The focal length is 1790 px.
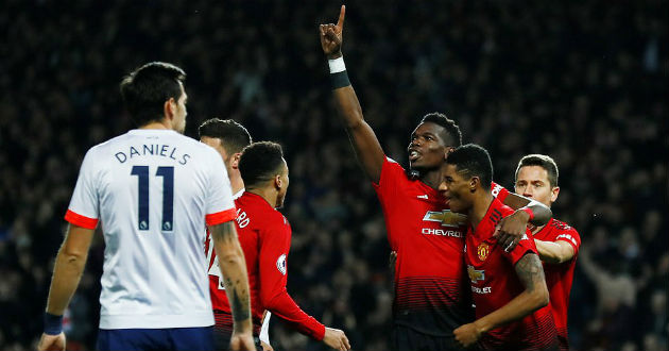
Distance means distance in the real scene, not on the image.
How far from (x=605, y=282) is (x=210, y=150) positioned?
50.5 ft

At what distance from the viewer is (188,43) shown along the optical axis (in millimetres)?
36031

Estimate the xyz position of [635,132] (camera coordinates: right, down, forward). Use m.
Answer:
(4.83, -0.69, 28.77)

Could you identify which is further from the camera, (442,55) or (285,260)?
(442,55)

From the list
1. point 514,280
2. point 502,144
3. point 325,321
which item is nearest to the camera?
point 514,280

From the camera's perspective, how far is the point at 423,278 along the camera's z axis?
10.9m

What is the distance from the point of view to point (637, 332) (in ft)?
73.2

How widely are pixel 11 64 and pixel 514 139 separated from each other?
463 inches

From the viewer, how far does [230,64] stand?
35.0m

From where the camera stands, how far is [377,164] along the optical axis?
1121 centimetres

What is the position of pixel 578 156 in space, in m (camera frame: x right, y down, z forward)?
(3.87, -0.30, 28.52)

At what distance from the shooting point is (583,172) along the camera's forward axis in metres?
27.5

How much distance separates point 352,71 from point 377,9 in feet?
9.74

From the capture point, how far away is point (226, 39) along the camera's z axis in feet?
117

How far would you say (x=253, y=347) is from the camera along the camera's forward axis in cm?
855

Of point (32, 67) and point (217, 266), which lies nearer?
point (217, 266)

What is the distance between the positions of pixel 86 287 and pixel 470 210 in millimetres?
15187

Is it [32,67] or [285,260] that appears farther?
[32,67]

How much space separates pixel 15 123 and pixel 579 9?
427 inches

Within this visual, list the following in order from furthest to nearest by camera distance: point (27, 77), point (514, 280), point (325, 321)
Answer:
point (27, 77) > point (325, 321) > point (514, 280)

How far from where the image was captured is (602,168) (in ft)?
90.5

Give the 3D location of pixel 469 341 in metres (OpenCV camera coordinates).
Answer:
(0.74, 0.91, 9.82)

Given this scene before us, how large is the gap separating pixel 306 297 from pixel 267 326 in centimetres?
1208
